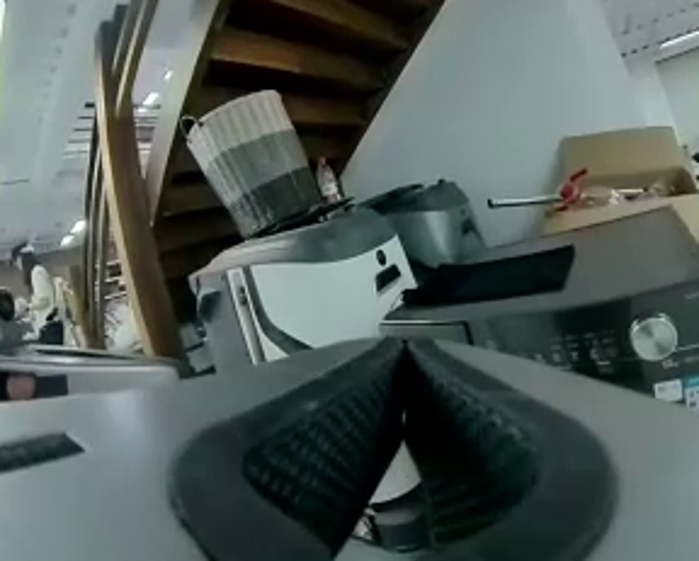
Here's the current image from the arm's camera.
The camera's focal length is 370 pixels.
Operator: Tell me: the spot at pixel (658, 76) or the spot at pixel (510, 329), which is nearer the camera?
Robot: spot at pixel (510, 329)
Operator: Depth comparison between the spot at pixel (411, 44) and the spot at pixel (666, 139): which is farther?
Robot: spot at pixel (411, 44)
Operator: For the spot at pixel (345, 52) and the spot at pixel (379, 166), which is farther from the camera?
Robot: spot at pixel (379, 166)
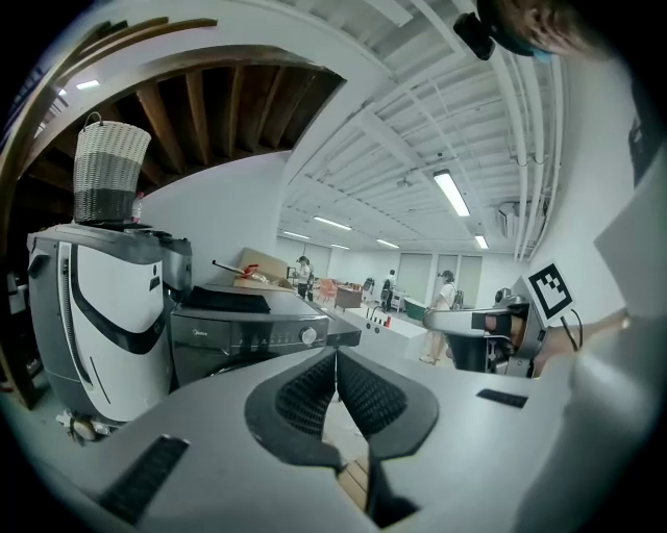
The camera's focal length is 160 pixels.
Operator: Tell me: the spot at pixel (400, 245) or the spot at pixel (381, 189), which is nearer the camera?
Robot: spot at pixel (381, 189)
Operator: Depth comparison between the spot at pixel (421, 273) and the spot at pixel (309, 178): which is farther?
Robot: spot at pixel (421, 273)
Operator: For the spot at pixel (477, 279) and the spot at pixel (238, 135), which is farther from the camera?
Robot: spot at pixel (477, 279)
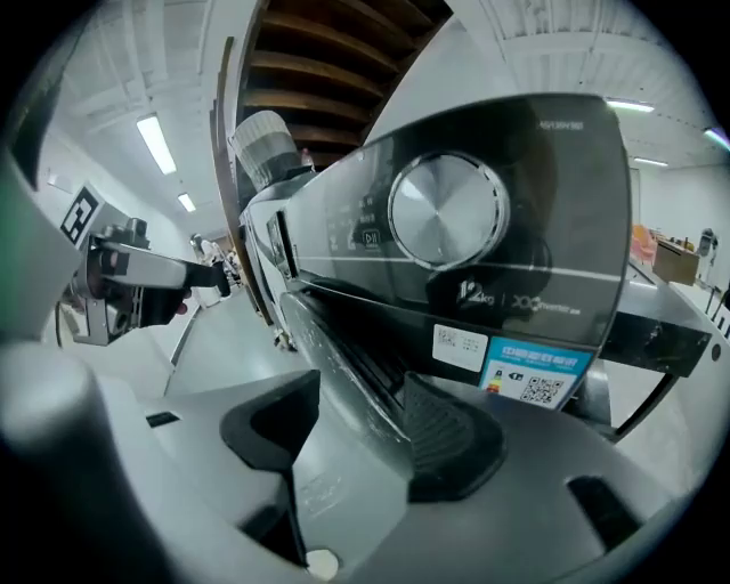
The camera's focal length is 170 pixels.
Operator: Tell me: the spot at pixel (435, 351) or the spot at pixel (315, 215), which is nearer the camera?
Robot: spot at pixel (435, 351)
Operator: Depth comparison between the spot at pixel (264, 362) and the spot at pixel (374, 217): which is farther?
Robot: spot at pixel (264, 362)
Operator: For the spot at pixel (508, 300) and the spot at pixel (238, 339), which is farther from the camera?
Robot: spot at pixel (238, 339)
